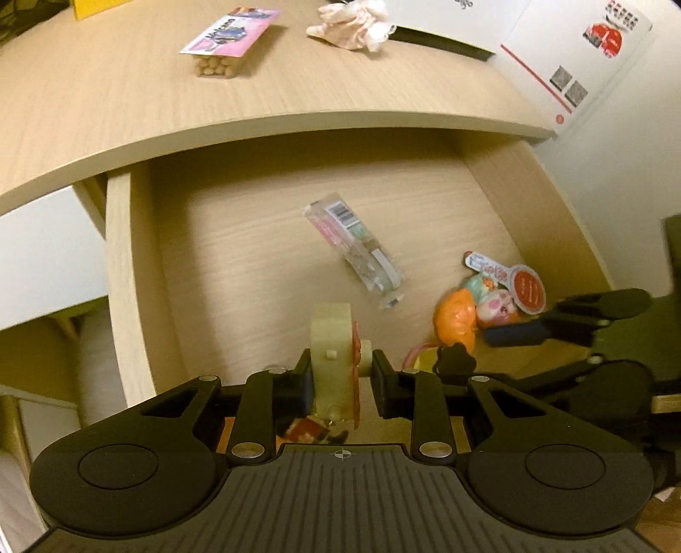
depth of pixel (x=243, y=161)
(Unit: cm) Answer in JSON.
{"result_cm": 30}

Measure how far pixel (x=574, y=209) and pixel (x=325, y=123) are from each other. (Unit: cm) Answer in JSON.
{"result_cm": 29}

How distant is pixel (x=333, y=27) from pixel (x=267, y=67)? (Unit: cm) Answer in JSON.
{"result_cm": 8}

